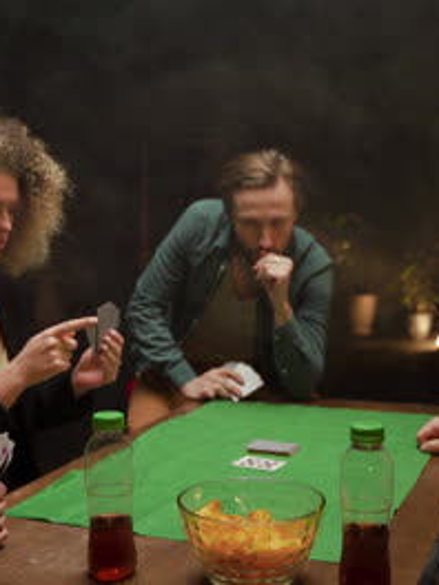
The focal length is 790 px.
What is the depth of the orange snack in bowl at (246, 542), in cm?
117.0
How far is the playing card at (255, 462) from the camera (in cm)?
179.1
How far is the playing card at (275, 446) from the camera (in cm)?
190.6
